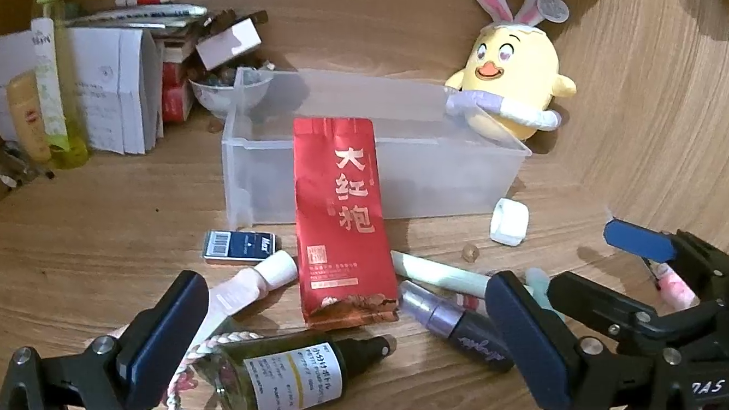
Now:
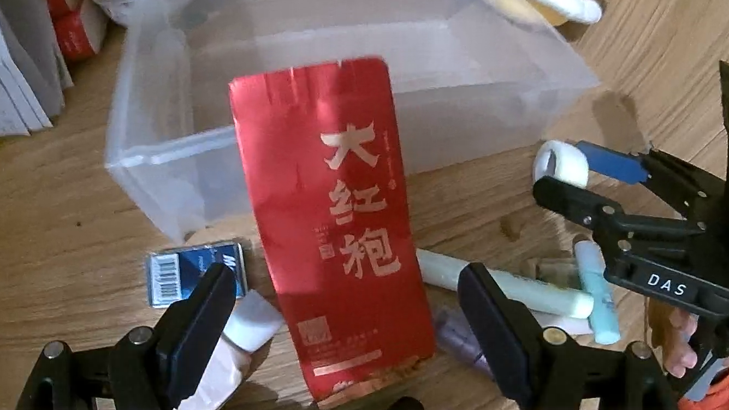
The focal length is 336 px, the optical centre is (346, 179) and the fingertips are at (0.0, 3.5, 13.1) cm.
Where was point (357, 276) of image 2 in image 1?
[347, 229]
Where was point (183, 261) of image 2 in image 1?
[233, 237]
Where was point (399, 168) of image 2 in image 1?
[376, 174]
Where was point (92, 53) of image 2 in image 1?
[181, 119]
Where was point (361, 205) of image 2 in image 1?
[353, 190]
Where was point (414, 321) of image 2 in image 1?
[381, 267]
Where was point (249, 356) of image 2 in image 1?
[267, 288]
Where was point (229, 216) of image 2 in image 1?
[269, 222]
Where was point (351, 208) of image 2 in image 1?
[347, 191]
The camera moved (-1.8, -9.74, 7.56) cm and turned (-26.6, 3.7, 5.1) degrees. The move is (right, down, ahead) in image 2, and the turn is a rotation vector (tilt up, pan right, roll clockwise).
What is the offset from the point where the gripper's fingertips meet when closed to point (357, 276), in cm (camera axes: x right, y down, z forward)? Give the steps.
Same point in image 1: (347, 229)
Lens distortion: small
With the camera's turn undone = (347, 229) rotated by (26.6, -3.7, -5.1) degrees = (322, 70)
Parallax in y = 70 - 276 = -206 px
Pixels from centre = 70 - 179 = -109 px
Depth = (focal length * move down - pixels from centre * move ahead) / parallax = (336 * (-9.74) - (-109) * 7.56) / (-206) = (-3272.64 - (-824.04)) / (-206) = -2448.6 / (-206) = 11.9 cm
Right of the camera = (x - centre x) * depth / focal length = (357 - 346) * 11.9 / 336 = 0.4 cm
Down from the camera = (y - centre y) * depth / focal length = (276 - 179) * 11.9 / 336 = 3.4 cm
From the fingertips = (right, down, depth) - fingertips = (0.4, 3.4, 11.9) - (0.0, 3.5, 13.1) = (0.4, -0.1, -1.2) cm
Would the fingertips close on that exact spot? yes
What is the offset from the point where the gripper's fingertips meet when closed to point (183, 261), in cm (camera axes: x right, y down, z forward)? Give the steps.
Same point in image 1: (233, 237)
Lens distortion: significant, but it mostly cancels in the depth
With the camera's turn undone = (233, 237) rotated by (26.6, -3.7, -5.1) degrees = (204, 89)
Parallax in y = 89 - 261 = -172 px
Pixels from centre = 89 - 179 = -90 px
Depth = (focal length * move down - pixels from centre * move ahead) / parallax = (336 * (-9.74) - (-90) * 7.56) / (-172) = (-3272.64 - (-680.4)) / (-172) = -2592.24 / (-172) = 15.1 cm
Right of the camera ≈ -8.2 cm
Down from the camera ≈ 4.1 cm
From the fingertips = (right, down, depth) - fingertips = (-8.2, 4.1, 15.1) - (0.0, 3.5, 13.1) = (-8.2, 0.6, 2.0) cm
Would the fingertips close on that exact spot? no
